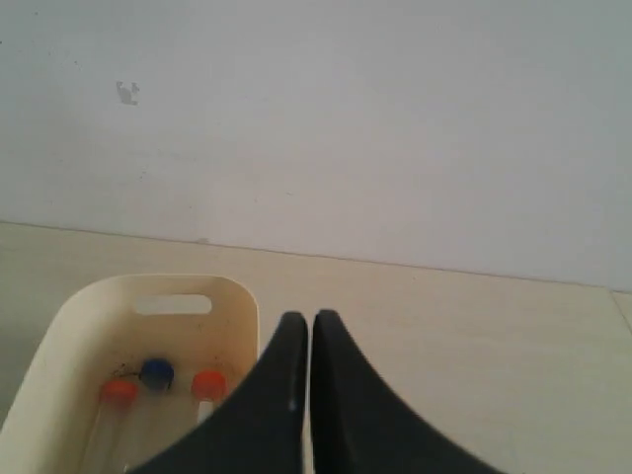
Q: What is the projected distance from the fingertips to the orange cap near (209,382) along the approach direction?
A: The orange cap near (209,382) lies ahead of the gripper tips, along the gripper axis, by 0.323 m.
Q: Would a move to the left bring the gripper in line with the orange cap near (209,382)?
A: yes
